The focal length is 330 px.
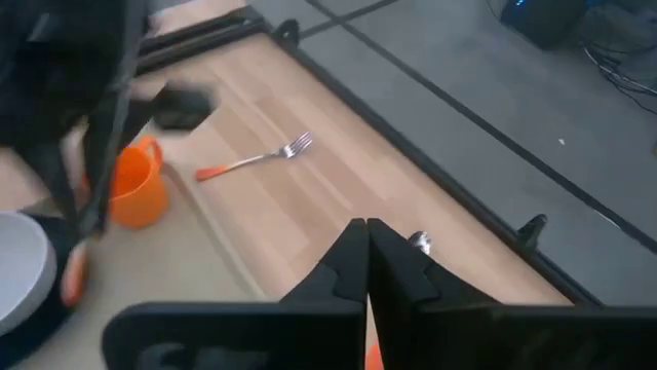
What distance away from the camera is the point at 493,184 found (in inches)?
66.84

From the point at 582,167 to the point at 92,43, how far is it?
7.441ft

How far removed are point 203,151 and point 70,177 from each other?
0.39 meters

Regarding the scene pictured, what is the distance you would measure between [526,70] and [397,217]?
2307 mm

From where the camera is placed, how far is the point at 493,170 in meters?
1.75

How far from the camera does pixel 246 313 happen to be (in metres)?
0.04

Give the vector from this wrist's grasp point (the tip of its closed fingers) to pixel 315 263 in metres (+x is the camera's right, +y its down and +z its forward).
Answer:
(-0.026, 0.097, 0.371)

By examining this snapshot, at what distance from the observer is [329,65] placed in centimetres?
203.2

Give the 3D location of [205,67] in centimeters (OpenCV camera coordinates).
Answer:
(-24.9, -23.8, 68.6)

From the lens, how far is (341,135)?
0.62 m

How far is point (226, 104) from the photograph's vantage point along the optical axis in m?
0.64

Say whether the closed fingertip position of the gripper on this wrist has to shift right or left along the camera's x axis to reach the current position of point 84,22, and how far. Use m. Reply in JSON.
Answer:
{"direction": "left", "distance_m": 0.128}

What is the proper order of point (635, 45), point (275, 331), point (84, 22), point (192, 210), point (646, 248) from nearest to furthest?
1. point (275, 331)
2. point (84, 22)
3. point (192, 210)
4. point (646, 248)
5. point (635, 45)

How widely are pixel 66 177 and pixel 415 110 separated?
189.8cm

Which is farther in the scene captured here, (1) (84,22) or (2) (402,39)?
(2) (402,39)

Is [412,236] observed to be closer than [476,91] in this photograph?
Yes

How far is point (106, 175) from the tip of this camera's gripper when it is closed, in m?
0.17

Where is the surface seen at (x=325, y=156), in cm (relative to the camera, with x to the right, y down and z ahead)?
(-0.1, -4.6, 59.1)

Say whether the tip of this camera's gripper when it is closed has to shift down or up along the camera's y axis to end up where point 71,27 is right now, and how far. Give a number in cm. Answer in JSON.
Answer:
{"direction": "up", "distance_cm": 9.8}

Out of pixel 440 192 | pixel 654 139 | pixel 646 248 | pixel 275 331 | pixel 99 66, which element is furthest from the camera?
pixel 654 139

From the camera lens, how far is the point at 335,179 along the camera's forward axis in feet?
1.86

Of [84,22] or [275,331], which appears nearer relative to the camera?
[275,331]

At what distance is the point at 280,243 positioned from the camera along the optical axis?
19.32 inches

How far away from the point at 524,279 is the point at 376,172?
0.28 m

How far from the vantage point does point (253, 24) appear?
75.8cm

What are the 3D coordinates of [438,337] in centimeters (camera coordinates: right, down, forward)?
(1.7, 2.3, 4.9)

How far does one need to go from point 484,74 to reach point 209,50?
2.01 m
